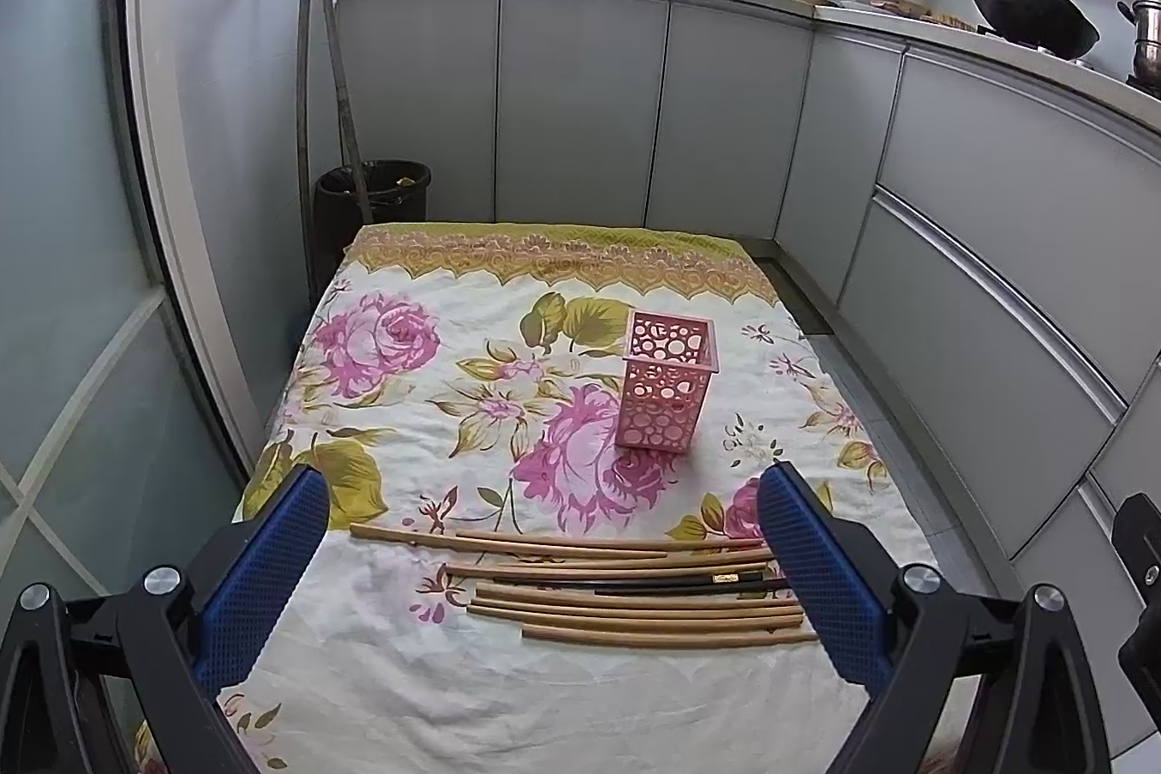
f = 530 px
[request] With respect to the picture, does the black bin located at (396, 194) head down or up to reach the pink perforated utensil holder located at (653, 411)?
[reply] Down.
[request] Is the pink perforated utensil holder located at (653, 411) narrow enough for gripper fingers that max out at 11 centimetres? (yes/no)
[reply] Yes.
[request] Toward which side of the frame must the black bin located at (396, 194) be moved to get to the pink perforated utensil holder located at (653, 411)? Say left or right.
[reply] Right.
